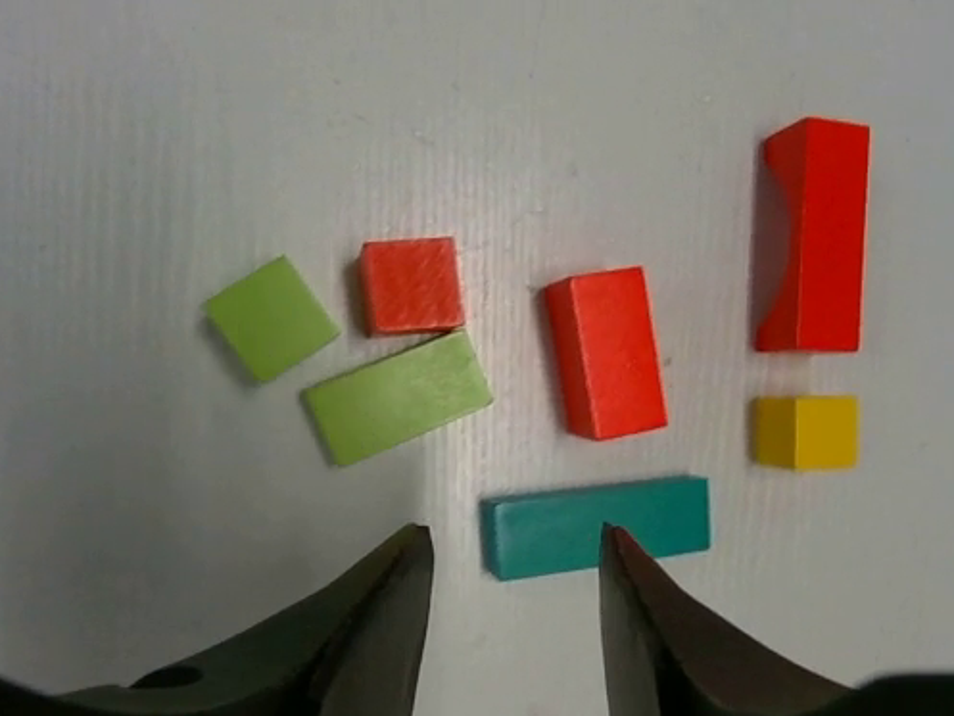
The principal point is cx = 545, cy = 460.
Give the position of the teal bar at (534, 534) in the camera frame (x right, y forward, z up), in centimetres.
[-0.4, 23.8, -2.3]
